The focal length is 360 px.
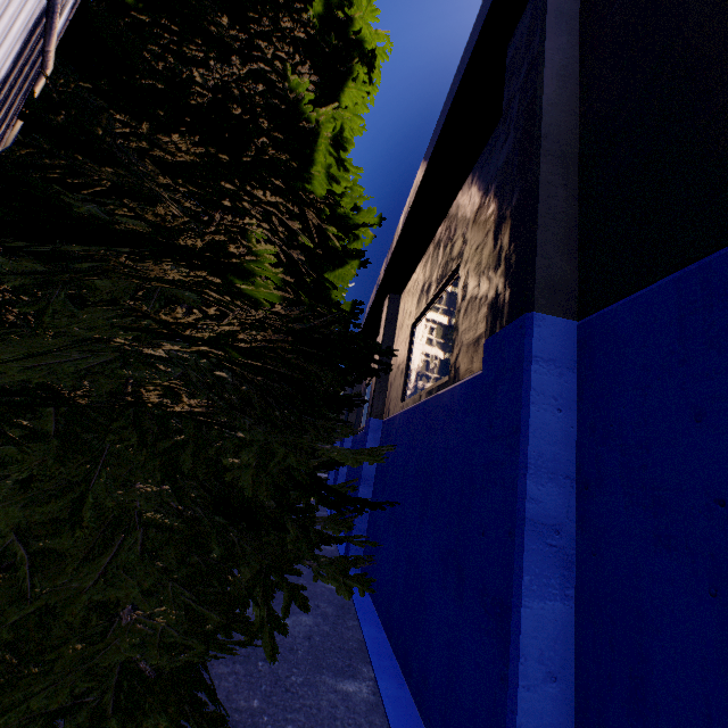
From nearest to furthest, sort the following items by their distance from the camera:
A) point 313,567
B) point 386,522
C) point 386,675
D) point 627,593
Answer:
point 627,593 → point 313,567 → point 386,675 → point 386,522

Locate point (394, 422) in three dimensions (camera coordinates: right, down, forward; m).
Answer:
(0.92, 1.79, 11.14)

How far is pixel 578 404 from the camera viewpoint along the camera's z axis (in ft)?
10.9

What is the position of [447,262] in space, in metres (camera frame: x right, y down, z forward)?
(1.99, -2.42, 8.65)

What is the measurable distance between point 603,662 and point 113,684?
4.09 m

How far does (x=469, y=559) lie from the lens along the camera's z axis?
373cm

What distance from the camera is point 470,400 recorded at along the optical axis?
5.74m

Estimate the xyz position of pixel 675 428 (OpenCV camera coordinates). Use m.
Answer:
(2.03, 0.42, 2.38)

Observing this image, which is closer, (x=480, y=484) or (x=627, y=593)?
(x=627, y=593)

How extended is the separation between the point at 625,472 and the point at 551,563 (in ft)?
3.14

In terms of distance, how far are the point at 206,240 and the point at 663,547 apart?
404 cm

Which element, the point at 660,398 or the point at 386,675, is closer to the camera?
the point at 660,398

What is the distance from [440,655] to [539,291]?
197 inches

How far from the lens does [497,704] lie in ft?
9.27

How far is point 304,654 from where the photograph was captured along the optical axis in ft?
21.5

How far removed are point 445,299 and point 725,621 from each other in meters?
7.36

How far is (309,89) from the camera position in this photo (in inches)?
222

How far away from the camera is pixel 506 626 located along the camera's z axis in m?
2.90

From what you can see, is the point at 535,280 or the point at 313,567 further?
the point at 313,567

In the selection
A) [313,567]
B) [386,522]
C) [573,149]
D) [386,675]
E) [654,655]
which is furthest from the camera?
[386,522]

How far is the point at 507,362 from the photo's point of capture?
12.2 ft

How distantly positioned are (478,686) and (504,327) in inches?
131

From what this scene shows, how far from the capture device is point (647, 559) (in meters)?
2.38
